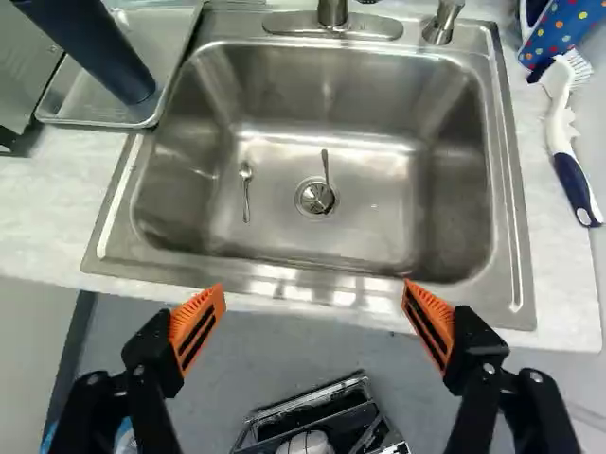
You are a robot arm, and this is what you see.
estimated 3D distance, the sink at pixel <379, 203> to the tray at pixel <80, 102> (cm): 62.8
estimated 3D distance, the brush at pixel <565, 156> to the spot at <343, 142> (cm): 41.8
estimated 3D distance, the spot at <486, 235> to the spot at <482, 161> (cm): 12.4
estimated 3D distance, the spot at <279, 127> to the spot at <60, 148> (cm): 42.9
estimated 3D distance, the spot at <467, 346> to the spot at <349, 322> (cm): 20.0
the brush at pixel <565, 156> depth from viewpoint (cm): 32.0
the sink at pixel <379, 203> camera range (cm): 56.3
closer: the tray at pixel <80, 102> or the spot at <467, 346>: spot at <467, 346>
